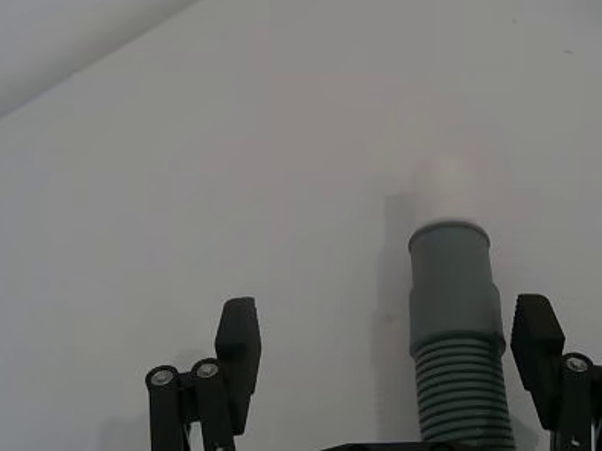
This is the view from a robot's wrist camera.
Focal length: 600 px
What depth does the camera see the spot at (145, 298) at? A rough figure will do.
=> Roughly 21 cm from the viewpoint.
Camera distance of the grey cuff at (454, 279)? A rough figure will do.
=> The depth is 15 cm.
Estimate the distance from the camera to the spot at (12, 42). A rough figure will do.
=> Estimated at 29 cm.
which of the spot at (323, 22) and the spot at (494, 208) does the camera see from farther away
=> That would be the spot at (323, 22).
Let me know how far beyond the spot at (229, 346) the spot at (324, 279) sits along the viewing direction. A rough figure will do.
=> The spot at (324, 279) is farther by 4 cm.
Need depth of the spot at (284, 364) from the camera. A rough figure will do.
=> About 18 cm from the camera.
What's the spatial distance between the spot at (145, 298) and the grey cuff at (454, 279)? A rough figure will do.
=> That's roughly 11 cm.
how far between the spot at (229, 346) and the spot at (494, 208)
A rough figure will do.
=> Looks like 10 cm.
